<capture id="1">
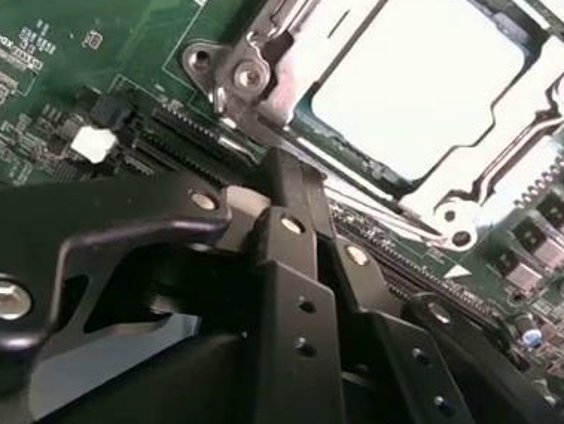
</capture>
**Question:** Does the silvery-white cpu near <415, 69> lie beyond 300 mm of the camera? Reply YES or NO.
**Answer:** NO.

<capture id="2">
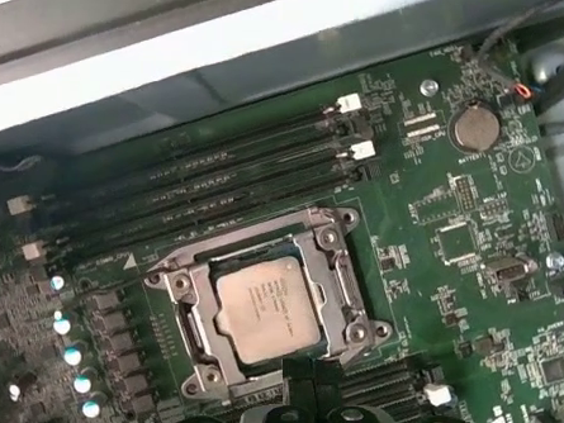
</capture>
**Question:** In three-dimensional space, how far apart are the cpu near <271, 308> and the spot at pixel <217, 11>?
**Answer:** Around 172 mm, point to point.

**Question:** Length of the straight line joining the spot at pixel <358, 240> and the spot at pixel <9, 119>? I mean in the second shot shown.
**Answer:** Around 180 mm, point to point.

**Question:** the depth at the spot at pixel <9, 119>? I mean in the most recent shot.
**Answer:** I'd say 81 mm.

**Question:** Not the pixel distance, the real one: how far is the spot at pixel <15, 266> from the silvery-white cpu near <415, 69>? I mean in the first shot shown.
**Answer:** Roughly 113 mm in a straight line.

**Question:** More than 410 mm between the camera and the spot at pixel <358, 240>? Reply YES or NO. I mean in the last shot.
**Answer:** NO.

